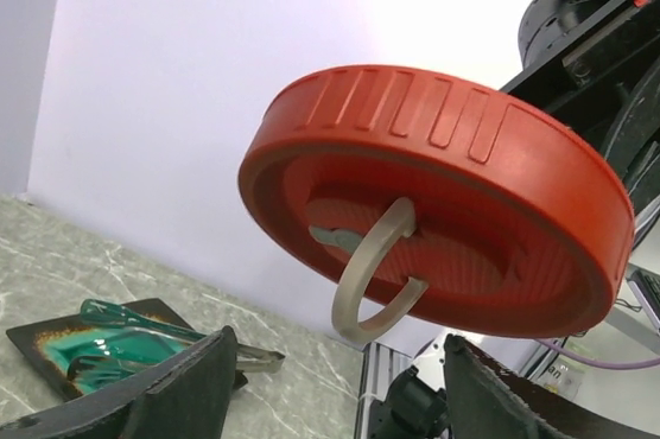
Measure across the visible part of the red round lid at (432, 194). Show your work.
Physical size ≈ 9.4 cm
Opposite edges: (260, 128), (625, 268)
Size in the image = √((625 - 260)² + (268 - 128)²) = 391 px
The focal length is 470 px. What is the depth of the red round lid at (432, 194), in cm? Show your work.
Distance = focal length · physical size / size in the image = 470 · 9.4 / 391 = 11.3 cm
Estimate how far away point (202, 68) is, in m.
0.757
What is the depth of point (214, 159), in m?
0.814
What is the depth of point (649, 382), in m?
1.006
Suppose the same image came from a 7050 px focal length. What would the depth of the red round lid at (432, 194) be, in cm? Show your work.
Distance = focal length · physical size / size in the image = 7050 · 9.4 / 391 = 169.5 cm
